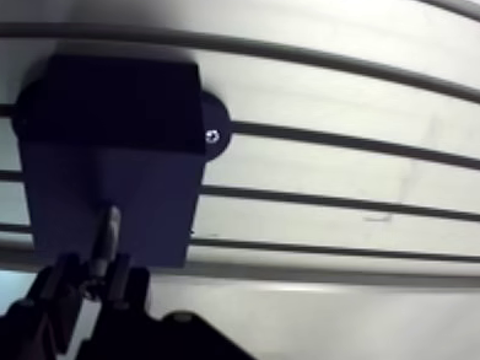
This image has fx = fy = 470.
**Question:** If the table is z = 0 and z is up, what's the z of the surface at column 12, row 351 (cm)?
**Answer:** 16.2 centimetres

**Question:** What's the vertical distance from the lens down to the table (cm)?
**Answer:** 21.0 centimetres

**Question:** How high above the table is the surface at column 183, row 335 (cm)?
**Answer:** 15.1 centimetres

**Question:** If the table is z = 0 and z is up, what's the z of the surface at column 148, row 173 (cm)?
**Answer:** 7.0 centimetres

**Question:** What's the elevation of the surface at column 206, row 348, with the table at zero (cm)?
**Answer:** 15.6 centimetres

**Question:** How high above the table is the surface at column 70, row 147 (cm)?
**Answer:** 7.0 centimetres

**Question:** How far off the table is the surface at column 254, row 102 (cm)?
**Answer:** 0.0 centimetres

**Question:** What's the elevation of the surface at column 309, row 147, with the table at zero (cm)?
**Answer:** 0.0 centimetres

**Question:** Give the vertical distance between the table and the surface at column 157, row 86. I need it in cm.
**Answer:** 2.6 centimetres

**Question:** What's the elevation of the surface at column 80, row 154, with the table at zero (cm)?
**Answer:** 7.0 centimetres

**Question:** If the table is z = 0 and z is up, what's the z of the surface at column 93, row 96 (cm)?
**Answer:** 3.7 centimetres

